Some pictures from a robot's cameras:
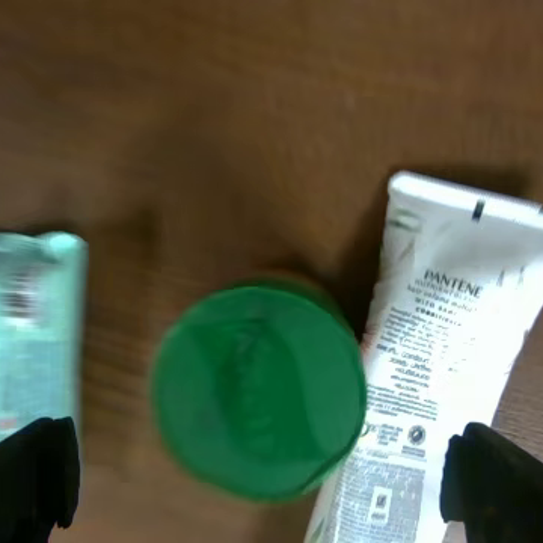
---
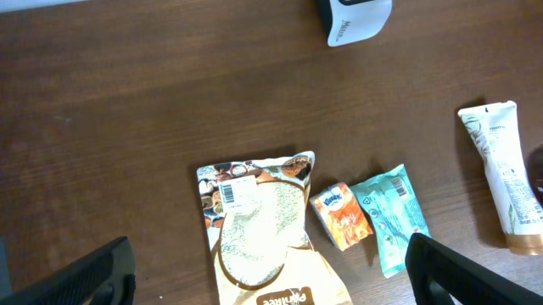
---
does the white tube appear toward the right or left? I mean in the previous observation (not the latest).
right
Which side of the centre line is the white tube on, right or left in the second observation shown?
right
